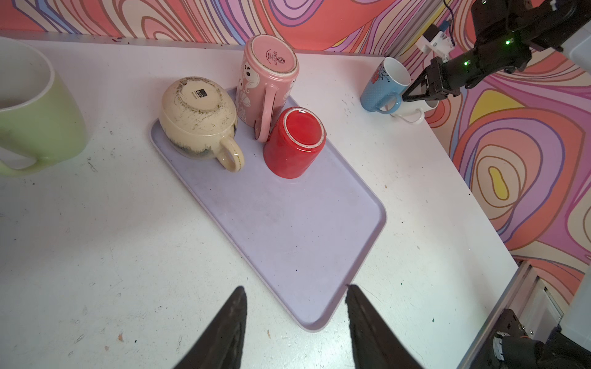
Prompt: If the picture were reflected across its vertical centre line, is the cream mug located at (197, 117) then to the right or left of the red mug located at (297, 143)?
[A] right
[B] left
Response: [A] right

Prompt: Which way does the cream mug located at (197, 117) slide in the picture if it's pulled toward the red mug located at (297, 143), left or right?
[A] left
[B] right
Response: [B] right

